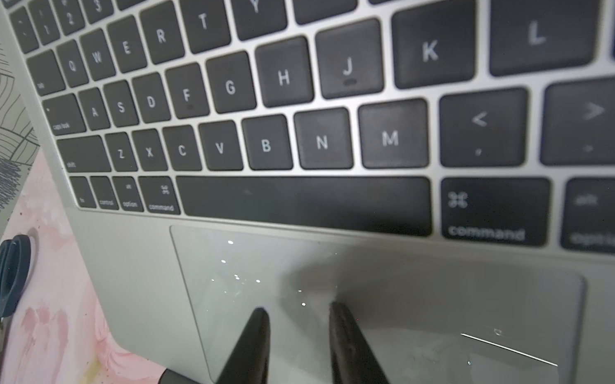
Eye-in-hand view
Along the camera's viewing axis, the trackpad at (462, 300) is 8.3 centimetres out.
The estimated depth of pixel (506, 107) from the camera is 6.1 centimetres.
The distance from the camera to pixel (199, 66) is 8.7 centimetres.
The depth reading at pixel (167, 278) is 13.7 centimetres.
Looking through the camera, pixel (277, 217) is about 9.7 centimetres away.
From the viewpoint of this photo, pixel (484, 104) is 6.2 centimetres away.
